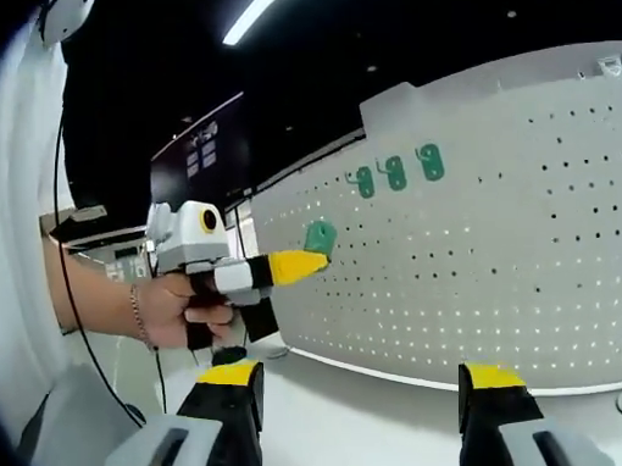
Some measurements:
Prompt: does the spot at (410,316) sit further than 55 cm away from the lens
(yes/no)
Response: no

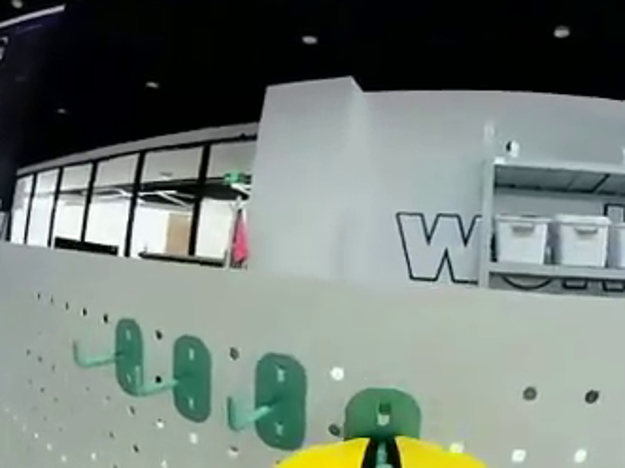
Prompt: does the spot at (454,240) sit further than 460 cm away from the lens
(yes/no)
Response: no

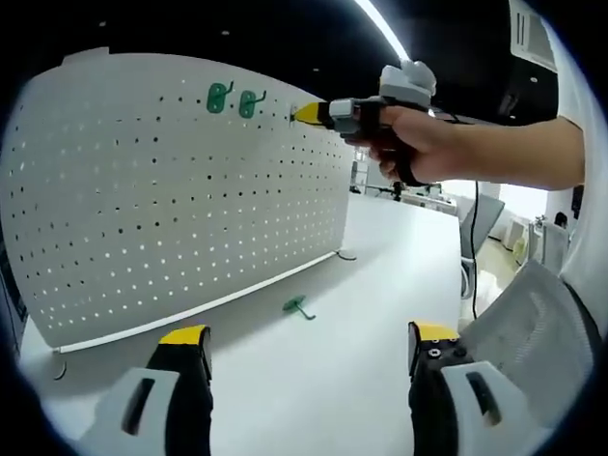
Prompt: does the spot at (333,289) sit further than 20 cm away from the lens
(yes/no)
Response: yes

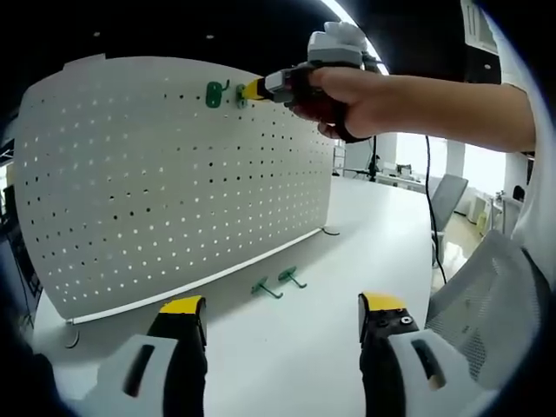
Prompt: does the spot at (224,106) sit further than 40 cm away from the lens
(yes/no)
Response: no

